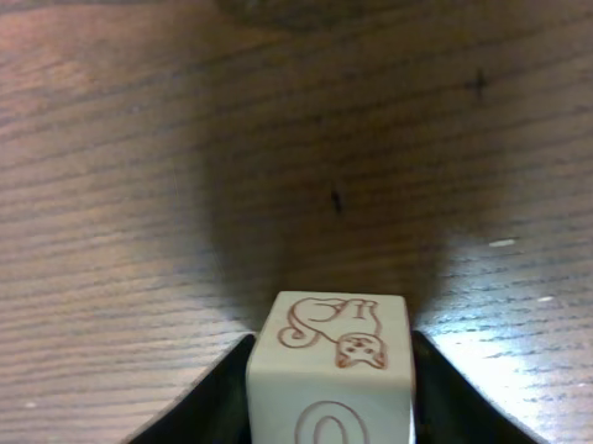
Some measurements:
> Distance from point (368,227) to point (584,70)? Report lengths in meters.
It comes to 0.053 m.
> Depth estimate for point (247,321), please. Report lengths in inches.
Looks like 4.1 in.
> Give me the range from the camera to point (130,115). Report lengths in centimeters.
It's about 9.3 cm away.
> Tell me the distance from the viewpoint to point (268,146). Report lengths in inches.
Looks like 3.5 in.
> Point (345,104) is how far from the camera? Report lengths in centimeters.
Maybe 8.3 cm.
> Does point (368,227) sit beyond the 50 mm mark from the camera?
Yes
